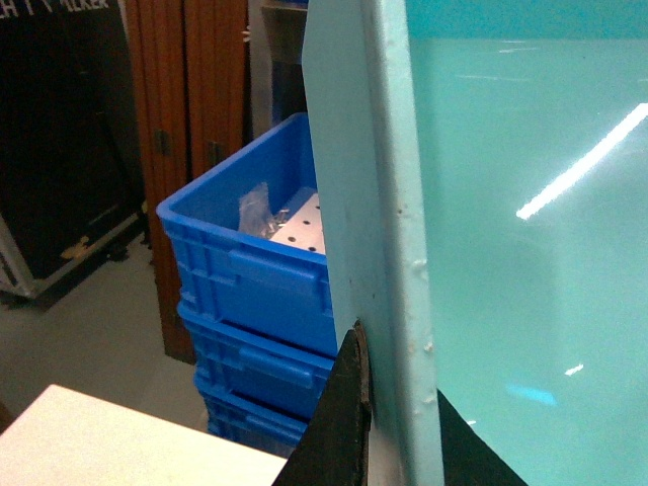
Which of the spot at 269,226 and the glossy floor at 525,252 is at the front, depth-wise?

The glossy floor at 525,252.

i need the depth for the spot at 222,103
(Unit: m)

Around 0.802 m.

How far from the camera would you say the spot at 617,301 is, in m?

Around 0.172 m.

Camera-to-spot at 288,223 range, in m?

Around 0.722 m.

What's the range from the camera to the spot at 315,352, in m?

Around 0.517 m.

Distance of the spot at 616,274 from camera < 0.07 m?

No.

